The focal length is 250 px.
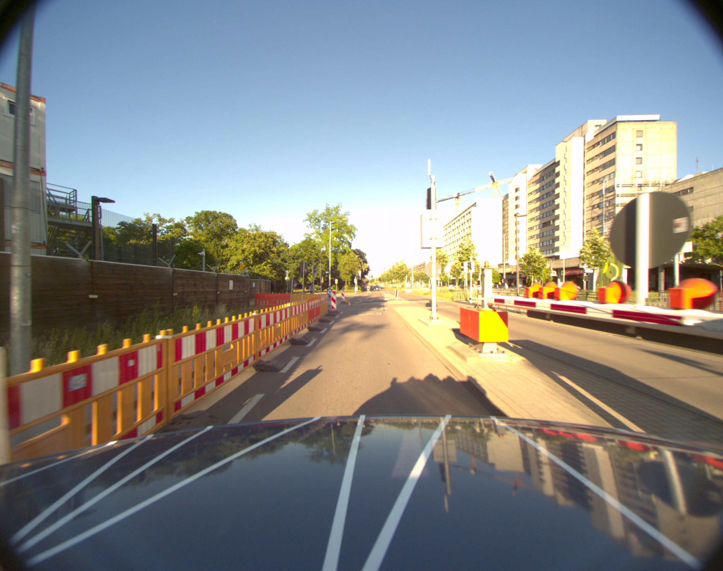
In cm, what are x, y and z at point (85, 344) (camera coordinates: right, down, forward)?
(-585, 118, 536)

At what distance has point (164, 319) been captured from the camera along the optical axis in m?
7.82

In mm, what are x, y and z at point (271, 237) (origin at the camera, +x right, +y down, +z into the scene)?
(-11363, -6301, 31584)

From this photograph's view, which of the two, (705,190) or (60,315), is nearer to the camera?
(60,315)

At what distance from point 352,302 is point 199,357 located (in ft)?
73.8

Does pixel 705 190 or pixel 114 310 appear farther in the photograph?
pixel 705 190

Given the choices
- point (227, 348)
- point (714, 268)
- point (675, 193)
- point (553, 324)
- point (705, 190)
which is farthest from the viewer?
point (675, 193)

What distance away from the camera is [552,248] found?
234 feet

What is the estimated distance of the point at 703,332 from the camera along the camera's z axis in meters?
1.67

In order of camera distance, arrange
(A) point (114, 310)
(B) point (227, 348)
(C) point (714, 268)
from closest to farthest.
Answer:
(B) point (227, 348)
(A) point (114, 310)
(C) point (714, 268)

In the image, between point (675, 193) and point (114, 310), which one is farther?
point (675, 193)

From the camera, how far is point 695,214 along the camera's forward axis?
46132mm

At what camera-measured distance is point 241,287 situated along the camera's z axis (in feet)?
42.0

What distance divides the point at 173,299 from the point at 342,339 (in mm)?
5794

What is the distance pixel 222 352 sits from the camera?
3.72 m

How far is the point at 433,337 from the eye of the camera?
7.10 m

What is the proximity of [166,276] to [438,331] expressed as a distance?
8.85m

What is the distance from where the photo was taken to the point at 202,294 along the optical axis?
987cm

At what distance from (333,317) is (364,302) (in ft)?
33.4

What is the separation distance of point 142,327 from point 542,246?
91.4 metres

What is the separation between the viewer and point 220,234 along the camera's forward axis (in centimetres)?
7523

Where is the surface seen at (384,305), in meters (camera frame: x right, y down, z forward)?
(1.73, 1.35, 20.31)

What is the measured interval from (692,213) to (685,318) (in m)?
75.0
